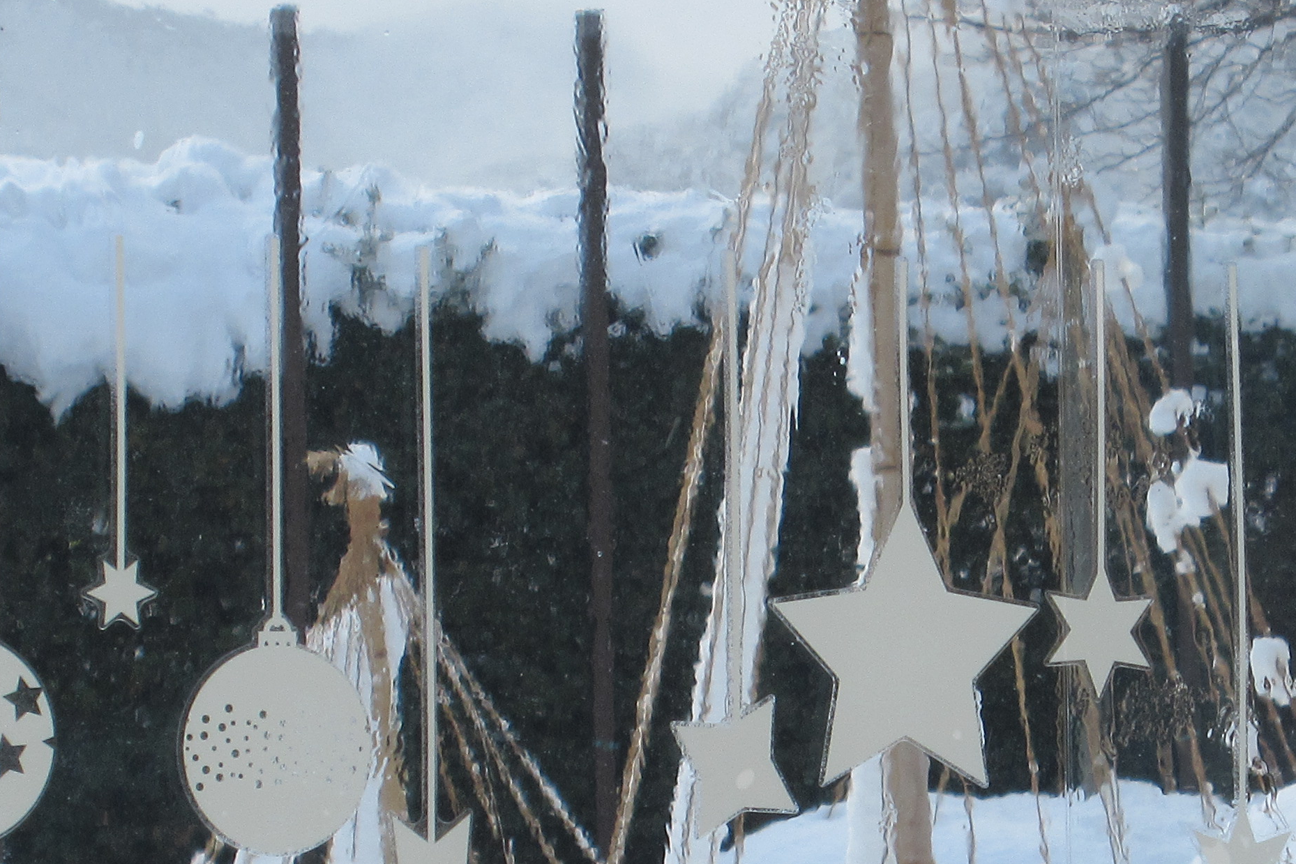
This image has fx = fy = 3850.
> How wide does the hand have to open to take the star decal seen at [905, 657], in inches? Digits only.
2.9
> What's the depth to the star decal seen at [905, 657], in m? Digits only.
1.174
